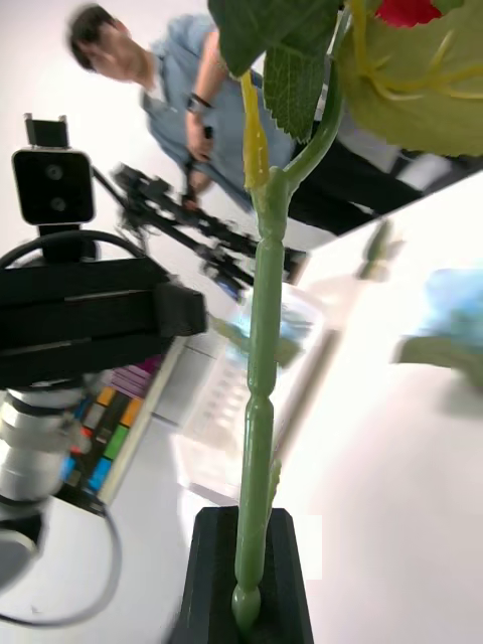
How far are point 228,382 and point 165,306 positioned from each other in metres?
0.65

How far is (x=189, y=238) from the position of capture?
1.24 metres

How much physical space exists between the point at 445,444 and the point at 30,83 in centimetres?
266.2

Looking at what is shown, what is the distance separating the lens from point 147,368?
83.71 inches

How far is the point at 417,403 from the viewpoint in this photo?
413mm

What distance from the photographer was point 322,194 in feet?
5.18

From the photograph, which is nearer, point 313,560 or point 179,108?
point 313,560

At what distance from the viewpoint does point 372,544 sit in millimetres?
377

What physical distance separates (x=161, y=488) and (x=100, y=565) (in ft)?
1.82

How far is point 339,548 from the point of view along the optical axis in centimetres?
41.2

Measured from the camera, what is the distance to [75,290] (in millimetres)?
222

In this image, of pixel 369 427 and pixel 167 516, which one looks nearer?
pixel 369 427

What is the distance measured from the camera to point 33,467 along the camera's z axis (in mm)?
409

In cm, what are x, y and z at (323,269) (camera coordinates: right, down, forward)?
(19.0, -11.8, 86.3)

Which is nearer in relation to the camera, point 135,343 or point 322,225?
point 135,343

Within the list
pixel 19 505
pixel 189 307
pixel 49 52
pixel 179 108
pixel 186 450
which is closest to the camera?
pixel 189 307

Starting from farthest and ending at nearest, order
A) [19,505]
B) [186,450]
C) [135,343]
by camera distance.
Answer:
[186,450] → [19,505] → [135,343]

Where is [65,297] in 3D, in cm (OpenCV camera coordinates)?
(-9.6, -1.5, 22.1)

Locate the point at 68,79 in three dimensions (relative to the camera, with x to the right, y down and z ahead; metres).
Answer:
(-0.939, -1.366, 2.193)

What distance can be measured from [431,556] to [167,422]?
2.17m

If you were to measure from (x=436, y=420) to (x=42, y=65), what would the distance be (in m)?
2.68

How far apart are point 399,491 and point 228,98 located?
136.8cm

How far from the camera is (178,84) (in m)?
1.39
